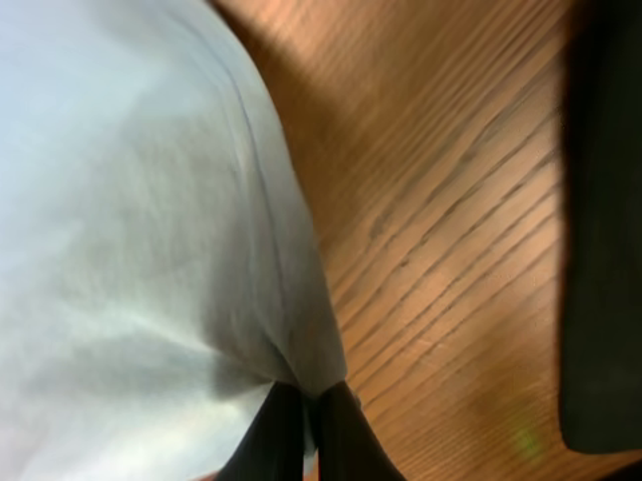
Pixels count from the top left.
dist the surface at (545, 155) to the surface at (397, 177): 5.0 centimetres.
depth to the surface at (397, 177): 15.8 centimetres.
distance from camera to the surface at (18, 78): 15.9 centimetres.
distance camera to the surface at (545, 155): 14.9 centimetres.
